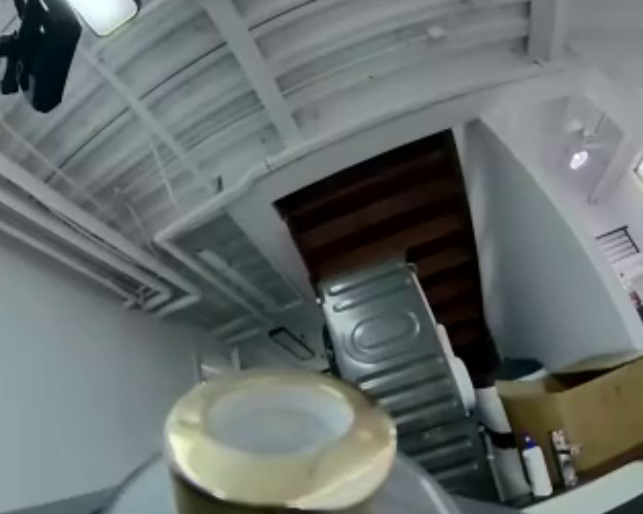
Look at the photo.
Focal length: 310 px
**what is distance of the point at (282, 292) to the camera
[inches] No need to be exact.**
Somewhere near 124 inches.

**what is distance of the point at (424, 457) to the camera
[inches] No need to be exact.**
Somewhere near 43 inches.

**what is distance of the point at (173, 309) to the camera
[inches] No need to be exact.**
Somewhere near 95 inches.

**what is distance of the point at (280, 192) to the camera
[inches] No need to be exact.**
Somewhere near 79 inches.

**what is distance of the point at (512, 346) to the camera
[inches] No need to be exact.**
Somewhere near 97 inches.

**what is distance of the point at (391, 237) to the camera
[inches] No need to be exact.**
Somewhere near 97 inches.

